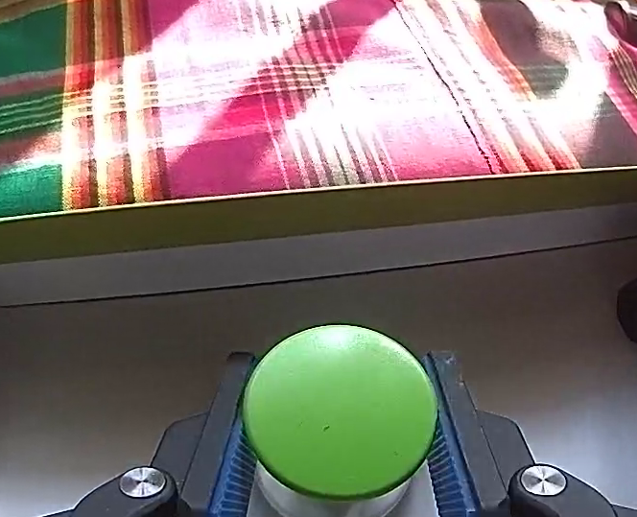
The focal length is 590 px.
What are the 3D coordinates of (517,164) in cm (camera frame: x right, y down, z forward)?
(6.2, -2.9, 17.6)

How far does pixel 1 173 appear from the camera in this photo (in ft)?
0.50

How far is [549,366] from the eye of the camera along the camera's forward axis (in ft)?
0.46

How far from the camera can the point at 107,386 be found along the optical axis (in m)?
0.13

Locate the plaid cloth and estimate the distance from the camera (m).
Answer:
[246, 18], 0.197 m

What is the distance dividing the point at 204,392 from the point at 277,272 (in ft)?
0.11

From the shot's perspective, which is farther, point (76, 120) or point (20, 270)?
point (76, 120)

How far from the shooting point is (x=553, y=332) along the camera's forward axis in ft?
0.47

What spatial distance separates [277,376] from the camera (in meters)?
0.10

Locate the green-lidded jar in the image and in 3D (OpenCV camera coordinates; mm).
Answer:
[339,411], at (3, 26, 98)

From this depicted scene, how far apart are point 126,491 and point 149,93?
0.13 m

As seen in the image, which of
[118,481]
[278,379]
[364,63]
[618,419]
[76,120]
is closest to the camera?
[118,481]

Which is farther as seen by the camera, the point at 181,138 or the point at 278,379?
the point at 181,138

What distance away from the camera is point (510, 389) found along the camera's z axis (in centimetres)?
13.6

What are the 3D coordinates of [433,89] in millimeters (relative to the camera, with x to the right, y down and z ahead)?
(38, -56, 190)

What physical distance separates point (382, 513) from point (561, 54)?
185mm

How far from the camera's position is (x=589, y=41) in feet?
0.72

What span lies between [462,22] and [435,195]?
0.12 meters

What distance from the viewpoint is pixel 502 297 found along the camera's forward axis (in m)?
0.15
